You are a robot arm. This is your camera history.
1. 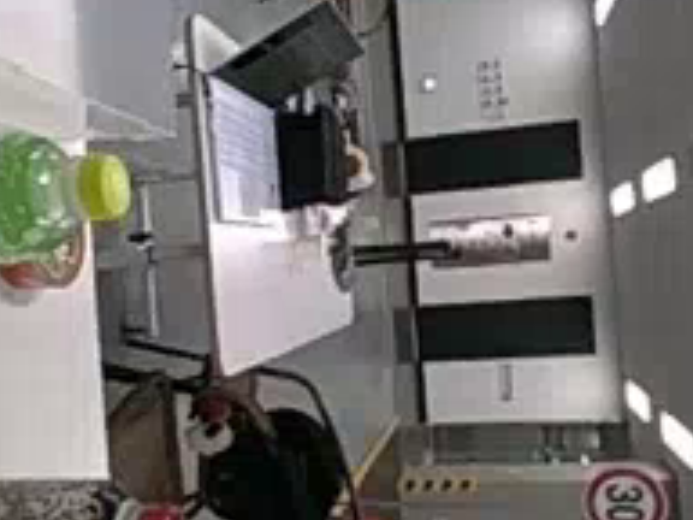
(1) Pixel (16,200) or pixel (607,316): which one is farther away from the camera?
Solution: pixel (607,316)
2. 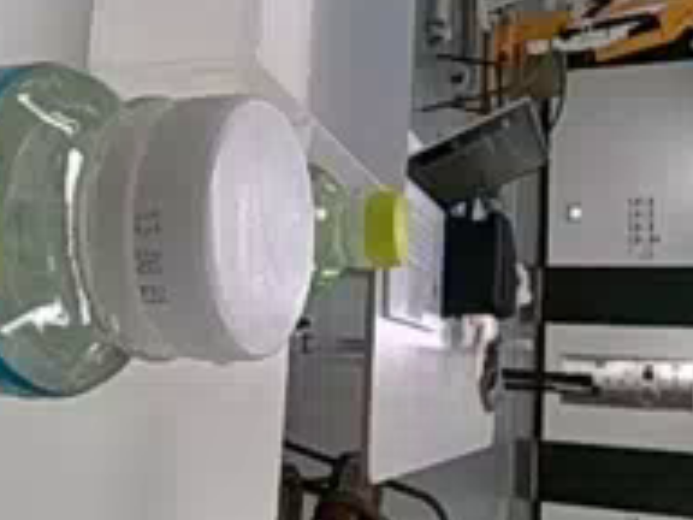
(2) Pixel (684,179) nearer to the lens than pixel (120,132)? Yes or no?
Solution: no
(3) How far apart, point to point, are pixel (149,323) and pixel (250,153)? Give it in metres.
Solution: roughly 0.03m
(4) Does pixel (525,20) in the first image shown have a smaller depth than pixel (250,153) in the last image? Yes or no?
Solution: no
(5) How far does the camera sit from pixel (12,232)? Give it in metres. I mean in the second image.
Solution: roughly 0.11m
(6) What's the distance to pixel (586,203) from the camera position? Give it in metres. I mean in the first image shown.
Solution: roughly 7.29m
